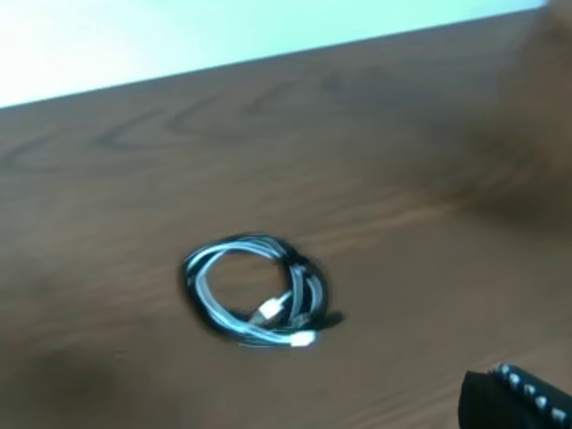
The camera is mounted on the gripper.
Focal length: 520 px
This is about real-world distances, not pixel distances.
How far apart, point to point, are pixel 467,320 and pixel 313,266? Answer: ~15.7 centimeters.
Are the camera and pixel 420,223 less than 33 centimeters apart? Answer: No.
Quick one: depth of pixel 313,266? Answer: ~52.5 centimeters.
Now find how far pixel 524,23 is from pixel 420,223. Answer: ~59.9 centimeters.
how far is pixel 465,244 from pixel 186,165 in real life Answer: ~32.3 centimeters.
Depth to pixel 180,232, please. Answer: ~52.9 centimeters.
